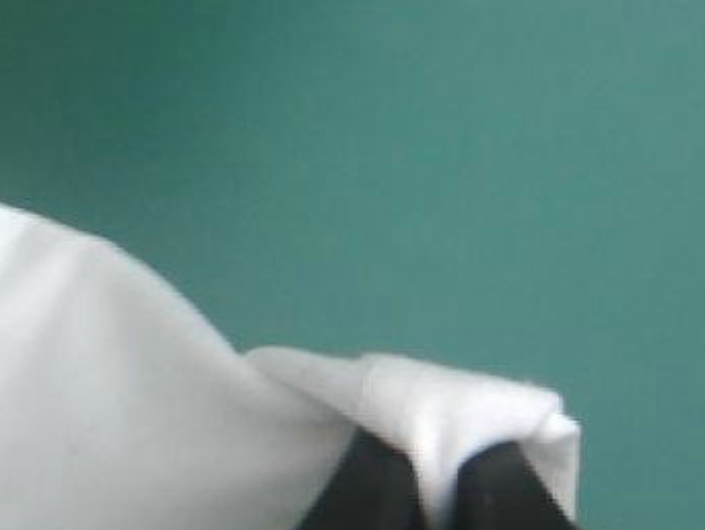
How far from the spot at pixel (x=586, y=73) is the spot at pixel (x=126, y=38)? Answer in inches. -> ~4.9 in.
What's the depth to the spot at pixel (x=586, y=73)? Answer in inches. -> ~10.8 in.
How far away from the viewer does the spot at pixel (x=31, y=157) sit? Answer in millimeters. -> ~256 mm.
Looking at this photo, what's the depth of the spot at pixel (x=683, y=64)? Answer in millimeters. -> ~278 mm.
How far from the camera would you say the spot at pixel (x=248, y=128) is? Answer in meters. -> ~0.262 m.
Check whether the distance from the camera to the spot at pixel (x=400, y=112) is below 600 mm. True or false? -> True.
